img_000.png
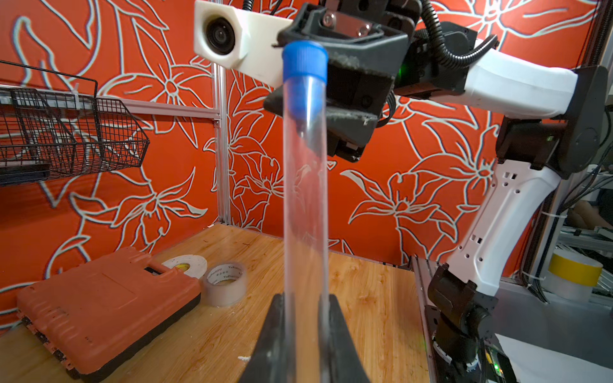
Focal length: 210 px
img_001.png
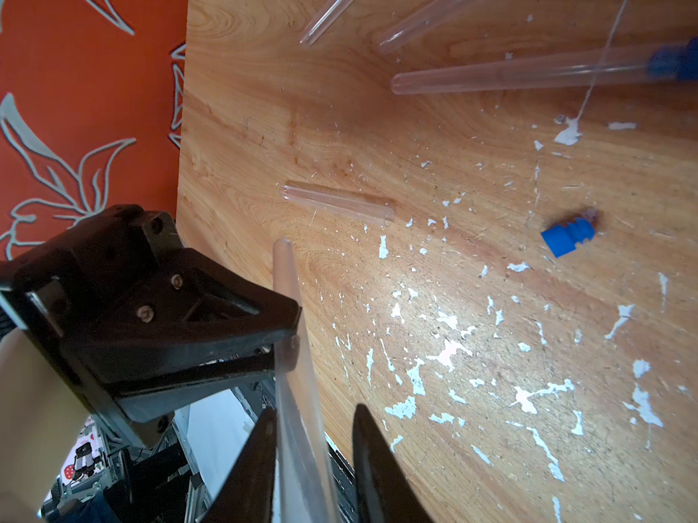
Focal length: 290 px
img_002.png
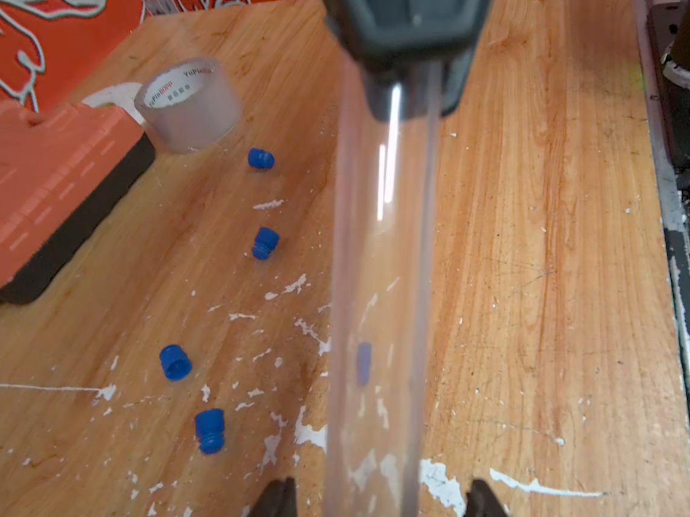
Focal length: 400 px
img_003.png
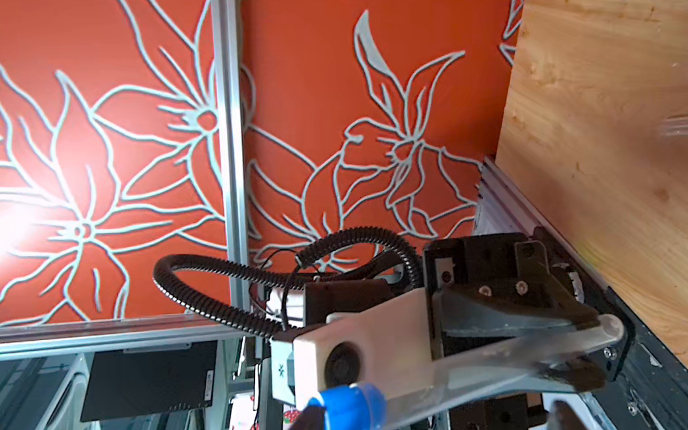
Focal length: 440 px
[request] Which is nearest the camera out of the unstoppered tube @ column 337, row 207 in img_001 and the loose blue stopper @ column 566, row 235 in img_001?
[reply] loose blue stopper
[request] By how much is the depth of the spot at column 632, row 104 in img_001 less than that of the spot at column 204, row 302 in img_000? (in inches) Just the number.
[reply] 12.2
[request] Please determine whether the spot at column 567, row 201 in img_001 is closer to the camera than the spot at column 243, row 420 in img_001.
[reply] yes
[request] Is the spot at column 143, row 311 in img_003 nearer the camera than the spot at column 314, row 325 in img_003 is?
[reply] no
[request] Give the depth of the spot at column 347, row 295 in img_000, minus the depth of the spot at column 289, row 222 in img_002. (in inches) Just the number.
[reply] 7.1
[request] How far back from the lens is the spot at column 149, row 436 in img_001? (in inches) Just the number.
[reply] 5.5
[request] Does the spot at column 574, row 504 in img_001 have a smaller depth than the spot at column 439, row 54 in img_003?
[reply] yes
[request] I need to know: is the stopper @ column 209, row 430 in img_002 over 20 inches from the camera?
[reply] no
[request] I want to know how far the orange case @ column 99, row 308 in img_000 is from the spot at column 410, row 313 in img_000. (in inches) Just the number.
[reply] 23.8
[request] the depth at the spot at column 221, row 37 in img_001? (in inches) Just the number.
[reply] 15.4
